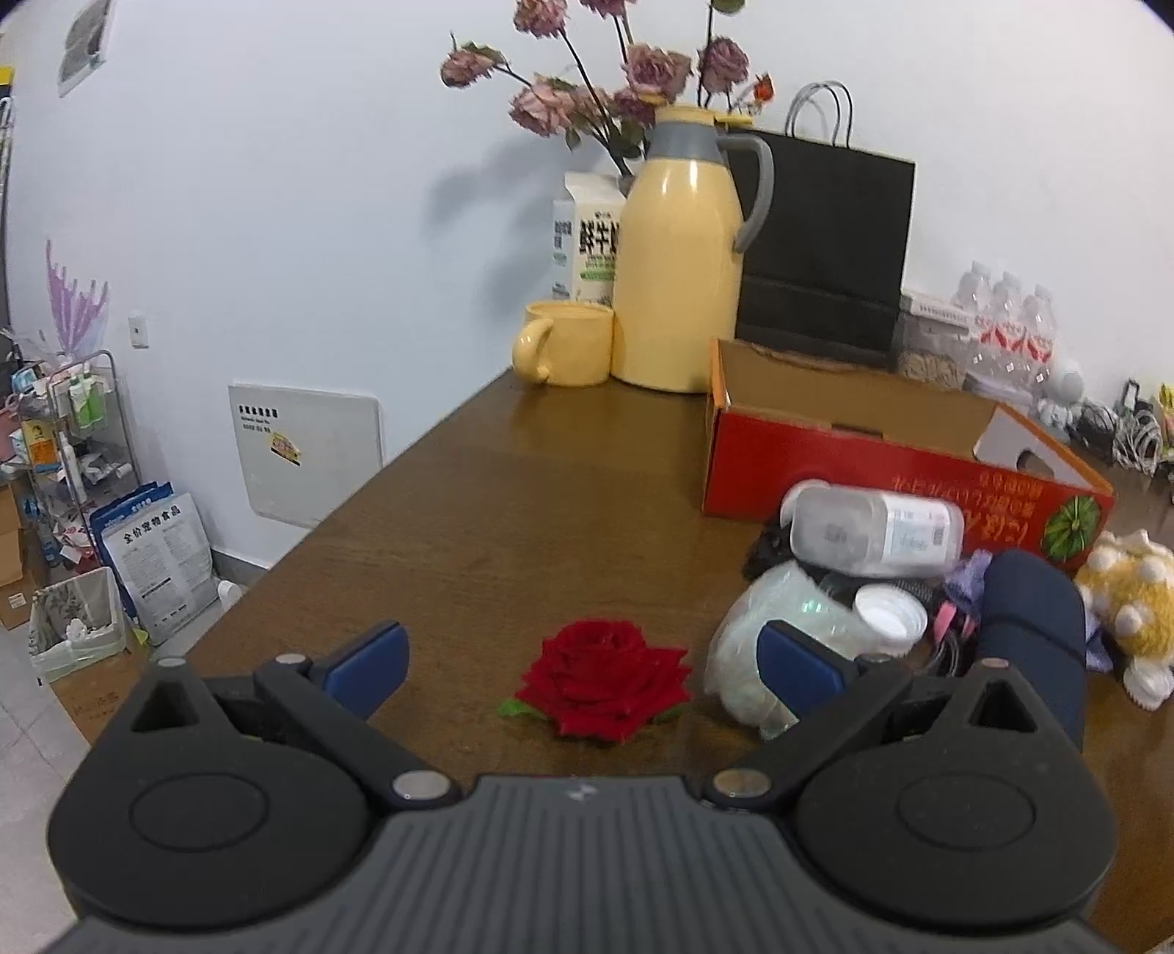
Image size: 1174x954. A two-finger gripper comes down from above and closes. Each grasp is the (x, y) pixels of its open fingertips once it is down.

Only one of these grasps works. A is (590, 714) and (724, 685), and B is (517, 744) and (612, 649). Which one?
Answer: B

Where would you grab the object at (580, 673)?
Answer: [[509, 664], [710, 747]]

